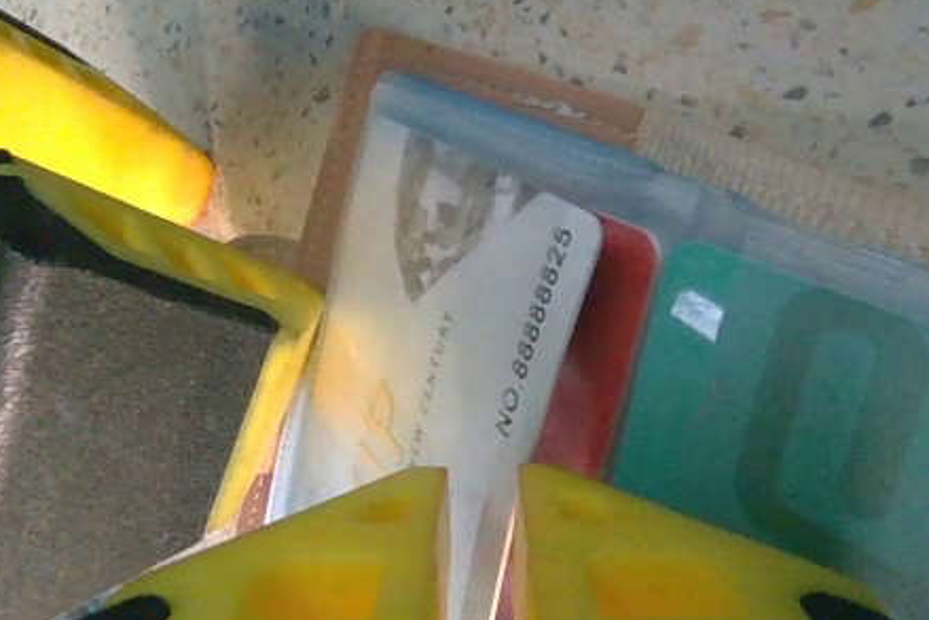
Horizontally, the red card at (621, 320) falls on this side of the gripper in the photo: right
The card holder at (483, 87) reaches the red card at (621, 320) after moving, by the camera's directions, 1.7 cm to the right, 3.3 cm down and 2.1 cm back.
